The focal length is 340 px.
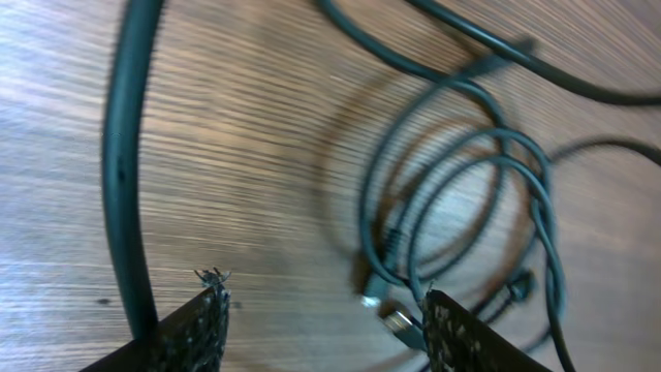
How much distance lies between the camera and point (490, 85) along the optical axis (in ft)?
0.601

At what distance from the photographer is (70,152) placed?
117 millimetres

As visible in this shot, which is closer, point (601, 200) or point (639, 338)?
point (601, 200)

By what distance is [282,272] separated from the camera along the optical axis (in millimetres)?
161

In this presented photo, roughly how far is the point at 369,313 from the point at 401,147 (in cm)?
9.4

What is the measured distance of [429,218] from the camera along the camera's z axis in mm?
189

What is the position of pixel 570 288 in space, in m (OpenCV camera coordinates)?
(0.192, 0.082, 0.266)

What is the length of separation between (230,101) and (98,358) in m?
0.119

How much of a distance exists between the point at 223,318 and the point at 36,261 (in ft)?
0.271

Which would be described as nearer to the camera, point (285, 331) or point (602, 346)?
point (285, 331)

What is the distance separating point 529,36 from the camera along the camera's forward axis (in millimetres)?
186

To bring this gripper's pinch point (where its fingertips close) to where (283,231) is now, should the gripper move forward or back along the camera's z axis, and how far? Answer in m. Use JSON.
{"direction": "forward", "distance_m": 0.061}

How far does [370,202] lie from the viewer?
0.171 meters

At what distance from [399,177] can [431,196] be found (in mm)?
25

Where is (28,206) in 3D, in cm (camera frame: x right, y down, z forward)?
(-10.6, 0.7, 11.6)

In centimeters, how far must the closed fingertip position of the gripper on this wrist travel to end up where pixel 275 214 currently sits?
6.6

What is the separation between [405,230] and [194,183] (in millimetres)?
110

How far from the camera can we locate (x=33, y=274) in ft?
0.397

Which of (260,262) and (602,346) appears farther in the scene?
(602,346)

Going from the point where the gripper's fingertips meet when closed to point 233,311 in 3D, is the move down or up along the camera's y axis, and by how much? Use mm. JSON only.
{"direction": "down", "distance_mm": 24}

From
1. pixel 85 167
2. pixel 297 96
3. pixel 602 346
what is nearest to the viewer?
pixel 85 167

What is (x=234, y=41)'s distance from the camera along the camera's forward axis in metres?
0.129

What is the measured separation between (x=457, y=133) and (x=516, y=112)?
46mm

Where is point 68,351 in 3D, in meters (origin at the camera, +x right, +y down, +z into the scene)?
(-0.105, 0.066, 0.132)

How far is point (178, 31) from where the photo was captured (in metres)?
0.121

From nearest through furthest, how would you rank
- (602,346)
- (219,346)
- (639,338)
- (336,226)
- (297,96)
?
(219,346)
(297,96)
(336,226)
(602,346)
(639,338)

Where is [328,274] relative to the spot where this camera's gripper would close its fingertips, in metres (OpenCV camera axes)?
(0.000, 0.011, 0.076)
